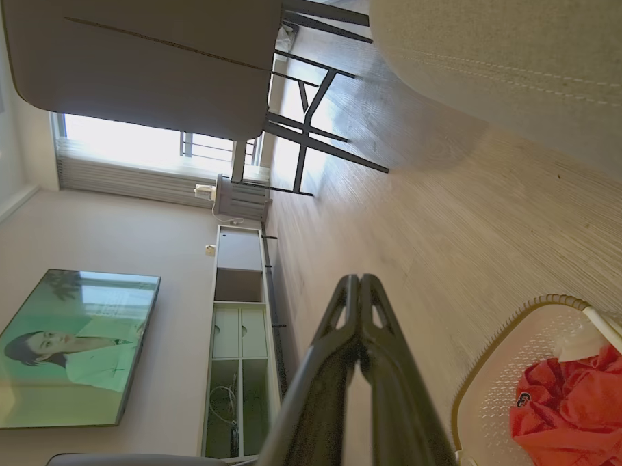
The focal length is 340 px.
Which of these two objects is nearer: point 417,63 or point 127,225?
point 417,63

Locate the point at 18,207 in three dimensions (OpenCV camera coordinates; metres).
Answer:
(-2.659, -0.237, 3.361)

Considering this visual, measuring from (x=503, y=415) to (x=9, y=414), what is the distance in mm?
2288

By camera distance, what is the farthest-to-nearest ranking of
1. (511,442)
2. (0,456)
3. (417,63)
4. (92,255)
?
(92,255), (0,456), (511,442), (417,63)

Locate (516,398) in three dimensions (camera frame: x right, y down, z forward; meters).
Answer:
(0.278, 0.226, 0.422)

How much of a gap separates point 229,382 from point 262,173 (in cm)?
244.7

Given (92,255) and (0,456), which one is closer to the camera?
(0,456)

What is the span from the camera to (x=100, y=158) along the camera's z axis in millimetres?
3610

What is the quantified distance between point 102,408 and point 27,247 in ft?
5.772

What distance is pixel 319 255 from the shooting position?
173.7 centimetres

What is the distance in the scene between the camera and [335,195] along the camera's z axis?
5.175ft

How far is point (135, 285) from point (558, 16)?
2.930 meters

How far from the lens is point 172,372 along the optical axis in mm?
2153

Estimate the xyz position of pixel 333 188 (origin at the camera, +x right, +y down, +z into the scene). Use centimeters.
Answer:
(11.3, -21.5, 163.0)

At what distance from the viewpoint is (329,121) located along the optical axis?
182.0 centimetres

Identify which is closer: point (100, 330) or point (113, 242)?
point (100, 330)

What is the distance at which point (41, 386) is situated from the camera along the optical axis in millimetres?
1932

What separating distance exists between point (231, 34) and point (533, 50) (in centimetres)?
80.4

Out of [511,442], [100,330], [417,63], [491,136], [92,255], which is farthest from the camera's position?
[92,255]

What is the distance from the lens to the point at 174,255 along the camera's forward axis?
10.322ft

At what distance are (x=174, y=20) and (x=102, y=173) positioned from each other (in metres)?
3.440

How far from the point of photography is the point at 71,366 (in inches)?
80.86

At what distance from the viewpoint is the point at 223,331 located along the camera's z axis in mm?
2002
